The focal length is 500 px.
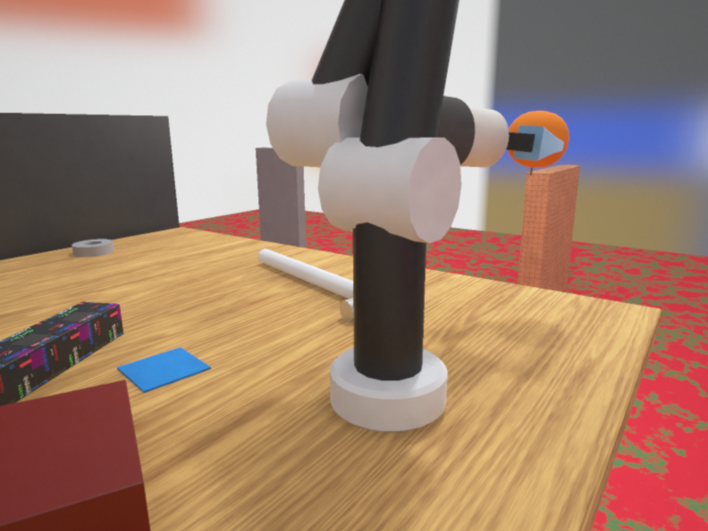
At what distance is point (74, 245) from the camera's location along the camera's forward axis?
3.072 ft

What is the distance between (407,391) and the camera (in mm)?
374

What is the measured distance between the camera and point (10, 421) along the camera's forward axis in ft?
1.098

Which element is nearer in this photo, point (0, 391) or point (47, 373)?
point (0, 391)

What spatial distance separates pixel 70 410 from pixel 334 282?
1.291 feet

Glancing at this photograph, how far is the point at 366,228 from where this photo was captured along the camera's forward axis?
1.196ft

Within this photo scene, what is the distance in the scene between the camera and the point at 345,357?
1.414 feet

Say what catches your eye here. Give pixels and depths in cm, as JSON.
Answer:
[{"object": "tile", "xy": [163, 369], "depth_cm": 48.2}]

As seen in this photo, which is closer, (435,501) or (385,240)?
(435,501)

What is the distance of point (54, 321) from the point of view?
511 mm

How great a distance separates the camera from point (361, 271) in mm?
378

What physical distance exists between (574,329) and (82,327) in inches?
21.14

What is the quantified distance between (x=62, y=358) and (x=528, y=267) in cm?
261.5

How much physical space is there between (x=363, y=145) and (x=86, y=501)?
27.8cm

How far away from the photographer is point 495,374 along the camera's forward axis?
472 mm

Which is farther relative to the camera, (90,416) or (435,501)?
(90,416)

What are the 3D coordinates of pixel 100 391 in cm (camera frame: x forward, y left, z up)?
(37.3, 19.0, -9.4)

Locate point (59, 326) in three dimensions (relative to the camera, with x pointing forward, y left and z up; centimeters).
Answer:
(49.7, 29.5, -6.1)
